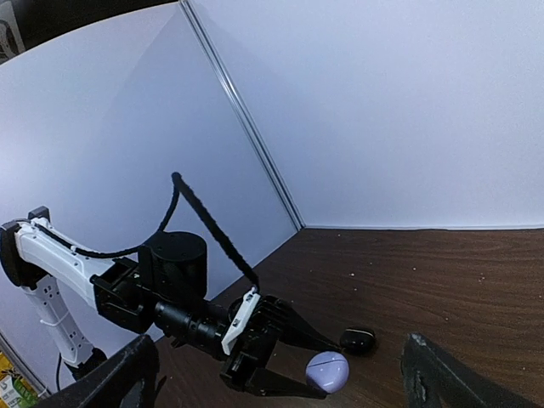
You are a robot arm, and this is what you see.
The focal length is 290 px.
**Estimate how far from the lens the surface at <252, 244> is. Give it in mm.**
939

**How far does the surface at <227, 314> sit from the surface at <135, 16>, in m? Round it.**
0.96

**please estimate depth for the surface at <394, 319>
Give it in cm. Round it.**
41

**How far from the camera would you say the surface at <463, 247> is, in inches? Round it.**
19

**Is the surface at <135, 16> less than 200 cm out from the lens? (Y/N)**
Y

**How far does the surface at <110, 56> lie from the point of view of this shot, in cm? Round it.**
70

